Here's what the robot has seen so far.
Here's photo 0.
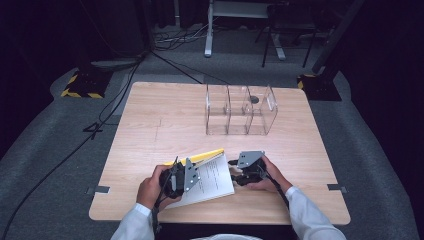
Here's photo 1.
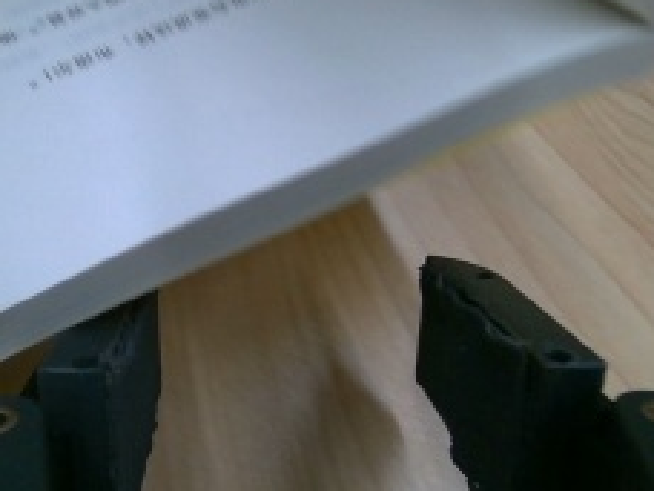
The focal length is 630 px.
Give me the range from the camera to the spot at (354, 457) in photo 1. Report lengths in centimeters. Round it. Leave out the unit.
11
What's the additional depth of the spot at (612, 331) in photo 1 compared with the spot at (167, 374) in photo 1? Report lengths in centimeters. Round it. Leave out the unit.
3
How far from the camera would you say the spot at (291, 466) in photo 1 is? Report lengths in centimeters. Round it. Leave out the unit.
11
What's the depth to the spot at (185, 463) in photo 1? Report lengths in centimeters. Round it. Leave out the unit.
10
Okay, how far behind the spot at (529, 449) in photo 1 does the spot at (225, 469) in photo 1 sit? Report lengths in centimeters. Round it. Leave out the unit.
3
